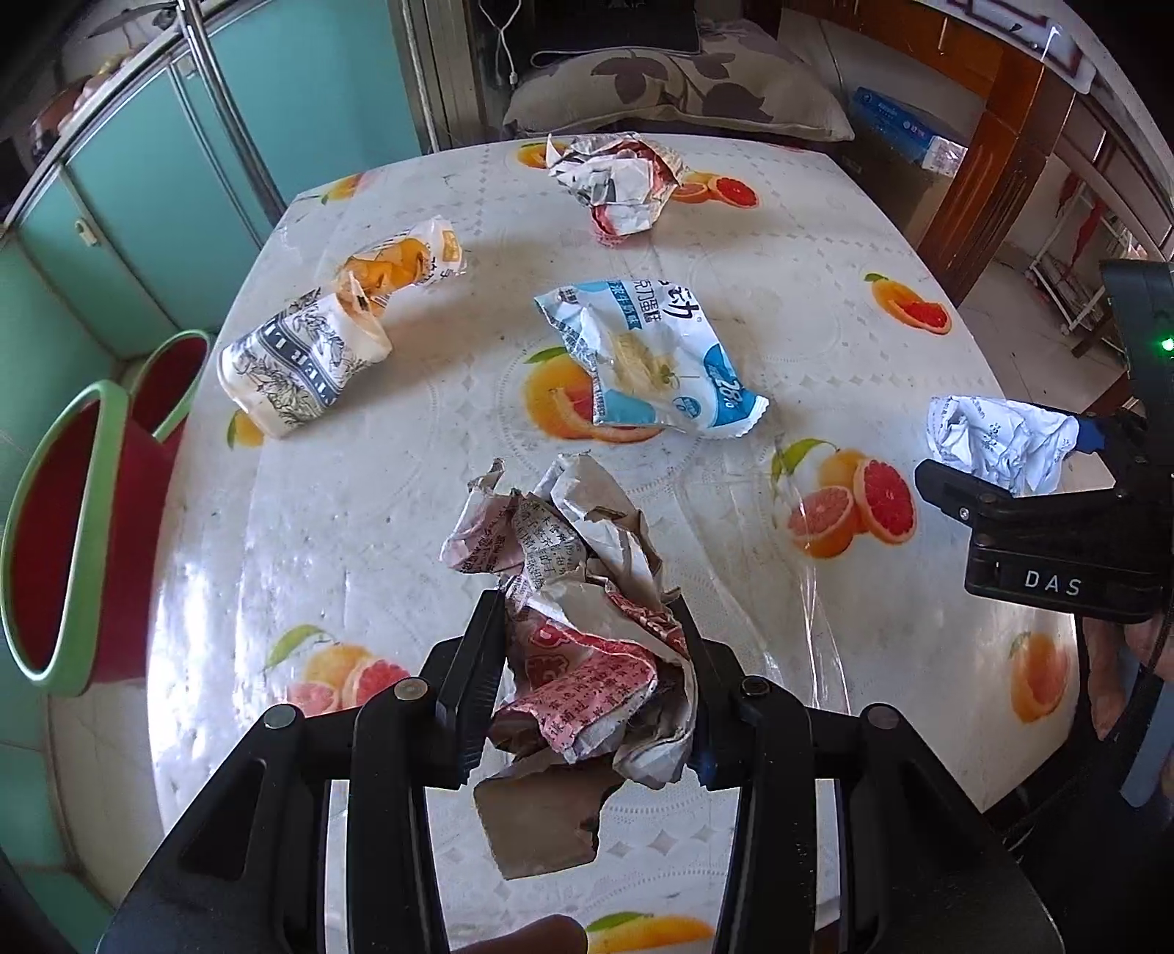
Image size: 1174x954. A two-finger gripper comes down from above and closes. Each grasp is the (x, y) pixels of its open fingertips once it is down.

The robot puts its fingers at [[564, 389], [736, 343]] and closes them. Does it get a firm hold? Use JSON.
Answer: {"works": true}

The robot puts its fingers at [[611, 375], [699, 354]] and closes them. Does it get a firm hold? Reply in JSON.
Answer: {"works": false, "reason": "too_narrow"}

